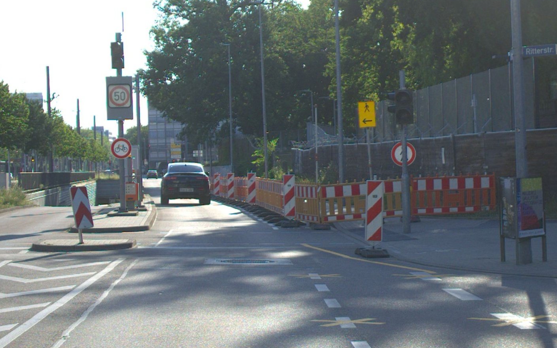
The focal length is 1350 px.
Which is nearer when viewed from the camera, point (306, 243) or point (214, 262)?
point (214, 262)

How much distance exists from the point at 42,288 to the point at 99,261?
15.8 ft

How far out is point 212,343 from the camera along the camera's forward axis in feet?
38.2

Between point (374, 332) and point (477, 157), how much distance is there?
898 inches

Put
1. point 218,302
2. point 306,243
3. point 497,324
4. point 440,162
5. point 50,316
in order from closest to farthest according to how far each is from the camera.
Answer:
point 497,324 < point 50,316 < point 218,302 < point 306,243 < point 440,162

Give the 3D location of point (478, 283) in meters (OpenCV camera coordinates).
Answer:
(2.66, 1.44, 17.96)

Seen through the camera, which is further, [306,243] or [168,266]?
[306,243]

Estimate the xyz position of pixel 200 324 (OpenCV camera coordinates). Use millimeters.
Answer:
(-756, 1446, 13135)

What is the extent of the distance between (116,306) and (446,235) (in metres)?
14.3

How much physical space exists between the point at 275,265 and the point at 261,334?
8968mm

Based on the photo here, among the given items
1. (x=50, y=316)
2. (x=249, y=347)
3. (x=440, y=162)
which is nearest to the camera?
(x=249, y=347)

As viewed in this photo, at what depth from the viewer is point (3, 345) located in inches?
455

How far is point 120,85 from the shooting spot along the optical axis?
125ft

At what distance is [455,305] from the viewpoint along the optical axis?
1479cm

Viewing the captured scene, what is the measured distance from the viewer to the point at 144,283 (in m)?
17.8

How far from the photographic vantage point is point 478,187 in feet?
107

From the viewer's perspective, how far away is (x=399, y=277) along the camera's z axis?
1892 centimetres

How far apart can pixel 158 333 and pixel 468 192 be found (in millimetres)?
23613

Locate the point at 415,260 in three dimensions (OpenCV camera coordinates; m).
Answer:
(2.26, 1.42, 22.35)

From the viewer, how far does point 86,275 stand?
19.1m

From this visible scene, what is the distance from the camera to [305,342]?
38.0ft

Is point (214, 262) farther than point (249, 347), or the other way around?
point (214, 262)

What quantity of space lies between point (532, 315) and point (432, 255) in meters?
9.30
